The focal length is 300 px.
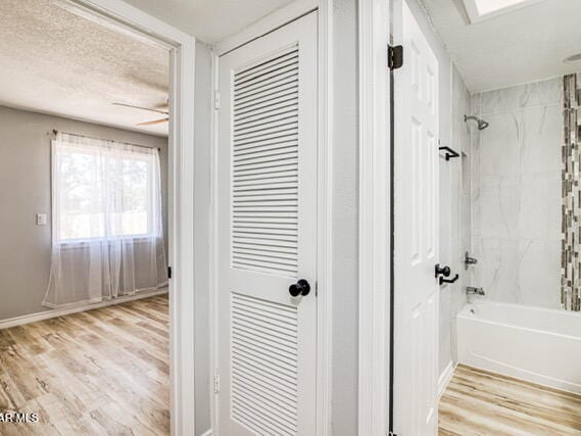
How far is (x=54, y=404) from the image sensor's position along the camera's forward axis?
2067 millimetres

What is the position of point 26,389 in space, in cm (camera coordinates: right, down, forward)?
(-194, 126, 225)

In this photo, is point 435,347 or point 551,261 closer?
point 435,347

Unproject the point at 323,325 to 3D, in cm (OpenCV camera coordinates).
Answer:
(13, 43, 122)

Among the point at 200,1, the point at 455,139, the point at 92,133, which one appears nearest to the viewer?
the point at 200,1

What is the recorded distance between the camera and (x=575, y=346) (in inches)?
82.0

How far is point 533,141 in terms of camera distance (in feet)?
8.76

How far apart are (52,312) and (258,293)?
370cm

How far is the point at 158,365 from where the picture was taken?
2592 mm

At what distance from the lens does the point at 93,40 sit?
2070 millimetres

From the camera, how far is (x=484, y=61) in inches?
90.1

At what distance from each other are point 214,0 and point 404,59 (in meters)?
0.85

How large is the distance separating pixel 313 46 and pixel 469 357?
2653mm

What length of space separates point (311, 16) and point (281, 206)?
2.63ft

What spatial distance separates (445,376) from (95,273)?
13.6ft

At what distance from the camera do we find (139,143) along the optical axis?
178 inches

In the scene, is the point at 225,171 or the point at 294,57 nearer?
the point at 294,57

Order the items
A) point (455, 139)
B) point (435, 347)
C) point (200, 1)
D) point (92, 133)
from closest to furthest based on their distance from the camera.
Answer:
point (200, 1)
point (435, 347)
point (455, 139)
point (92, 133)

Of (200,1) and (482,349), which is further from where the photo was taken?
(482,349)

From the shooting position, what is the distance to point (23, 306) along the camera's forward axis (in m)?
3.59

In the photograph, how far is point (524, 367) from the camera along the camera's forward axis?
228 centimetres

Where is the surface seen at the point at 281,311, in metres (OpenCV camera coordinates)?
(-0.04, 0.43, 1.38)

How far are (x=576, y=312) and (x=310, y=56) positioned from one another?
2.99 metres
